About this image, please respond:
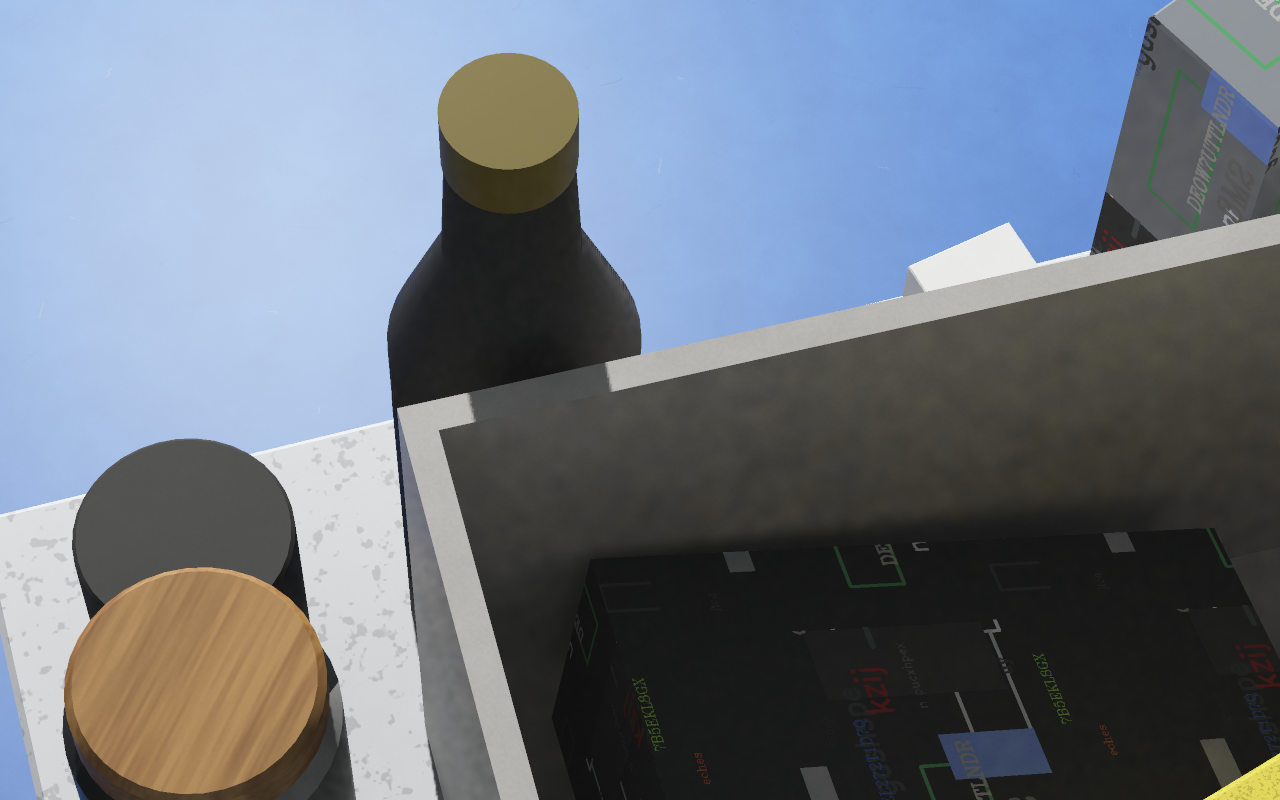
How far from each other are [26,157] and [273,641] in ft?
4.05

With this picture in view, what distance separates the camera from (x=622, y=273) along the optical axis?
1933mm

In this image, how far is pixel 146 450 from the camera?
86.5 centimetres

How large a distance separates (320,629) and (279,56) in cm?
112.9

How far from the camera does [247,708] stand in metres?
0.77

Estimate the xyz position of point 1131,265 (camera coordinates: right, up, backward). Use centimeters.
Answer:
(11.2, 3.1, -77.5)

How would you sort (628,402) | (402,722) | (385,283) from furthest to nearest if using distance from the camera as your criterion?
(385,283)
(402,722)
(628,402)

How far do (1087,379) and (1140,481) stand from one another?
0.07 metres

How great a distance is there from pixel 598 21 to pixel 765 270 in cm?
19.8

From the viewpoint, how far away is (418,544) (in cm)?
77.9

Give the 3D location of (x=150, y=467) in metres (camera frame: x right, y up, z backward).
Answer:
(-0.124, -0.017, -0.862)

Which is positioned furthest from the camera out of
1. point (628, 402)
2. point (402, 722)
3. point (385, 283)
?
point (385, 283)

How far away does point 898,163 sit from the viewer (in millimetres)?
1974

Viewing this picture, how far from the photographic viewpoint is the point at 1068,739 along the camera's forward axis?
2.634 feet

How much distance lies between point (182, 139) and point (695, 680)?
123.0cm

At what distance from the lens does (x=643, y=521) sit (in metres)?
0.81

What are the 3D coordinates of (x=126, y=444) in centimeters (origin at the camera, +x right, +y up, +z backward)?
(-28.3, -2.5, -187.2)

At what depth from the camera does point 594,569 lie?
816mm

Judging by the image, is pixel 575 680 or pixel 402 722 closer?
pixel 575 680

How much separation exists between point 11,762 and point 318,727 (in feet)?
3.43

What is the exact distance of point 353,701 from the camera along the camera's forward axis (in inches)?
35.55

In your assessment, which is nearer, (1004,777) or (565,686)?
(1004,777)

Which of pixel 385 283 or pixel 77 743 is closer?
pixel 77 743
